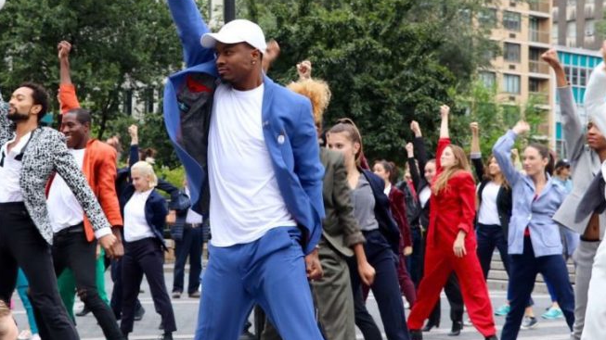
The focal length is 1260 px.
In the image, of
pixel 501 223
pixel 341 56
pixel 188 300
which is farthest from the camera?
pixel 341 56

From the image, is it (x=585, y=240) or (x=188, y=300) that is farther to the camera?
(x=188, y=300)

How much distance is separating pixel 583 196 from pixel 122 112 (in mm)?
37734

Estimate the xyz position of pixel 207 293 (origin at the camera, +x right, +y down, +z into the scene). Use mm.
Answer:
(-457, 591, 6046)

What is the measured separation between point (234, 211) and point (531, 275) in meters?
4.72

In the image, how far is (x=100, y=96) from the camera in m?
40.4

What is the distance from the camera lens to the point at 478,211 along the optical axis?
15.9 metres

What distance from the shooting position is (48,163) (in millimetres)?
8554

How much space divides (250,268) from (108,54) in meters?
36.1

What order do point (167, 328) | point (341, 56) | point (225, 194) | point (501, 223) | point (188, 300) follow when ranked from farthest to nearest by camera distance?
point (341, 56) > point (188, 300) > point (501, 223) > point (167, 328) > point (225, 194)

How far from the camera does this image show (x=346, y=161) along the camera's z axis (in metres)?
8.89

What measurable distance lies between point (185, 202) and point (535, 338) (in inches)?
199

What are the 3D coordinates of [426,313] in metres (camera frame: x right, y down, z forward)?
(1.16, 1.35, 11.91)

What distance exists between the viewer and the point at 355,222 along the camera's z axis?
8.04m

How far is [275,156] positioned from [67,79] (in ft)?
14.3

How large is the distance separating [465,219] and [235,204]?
6196 mm

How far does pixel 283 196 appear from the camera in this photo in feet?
19.8

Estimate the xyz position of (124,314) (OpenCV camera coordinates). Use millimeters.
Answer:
(-1544, 1254, 10934)

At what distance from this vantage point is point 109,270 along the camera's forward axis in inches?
944

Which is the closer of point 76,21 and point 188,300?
point 188,300

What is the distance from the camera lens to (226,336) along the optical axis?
6.02 m

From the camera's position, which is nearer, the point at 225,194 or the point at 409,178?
the point at 225,194

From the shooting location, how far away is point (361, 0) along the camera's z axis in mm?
40619
